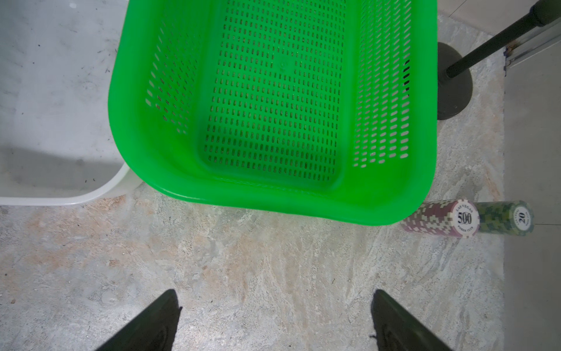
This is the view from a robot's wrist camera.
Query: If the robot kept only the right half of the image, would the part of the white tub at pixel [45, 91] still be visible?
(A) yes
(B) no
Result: (B)
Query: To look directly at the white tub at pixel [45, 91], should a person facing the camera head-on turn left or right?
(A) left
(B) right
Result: (B)
